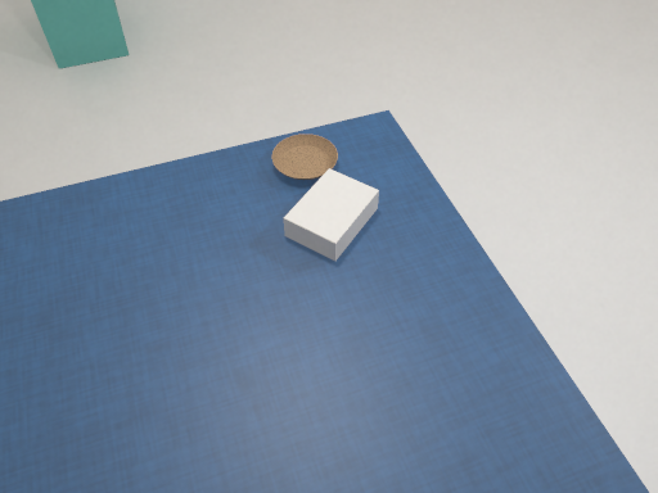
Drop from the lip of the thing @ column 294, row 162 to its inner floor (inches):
0.5
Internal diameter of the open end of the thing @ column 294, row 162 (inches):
3.5
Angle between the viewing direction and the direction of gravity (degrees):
39
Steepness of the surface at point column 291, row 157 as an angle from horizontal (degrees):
2
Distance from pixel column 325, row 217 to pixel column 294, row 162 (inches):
5.6
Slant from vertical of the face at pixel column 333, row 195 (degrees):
90
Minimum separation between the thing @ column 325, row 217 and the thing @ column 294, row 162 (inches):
0.4
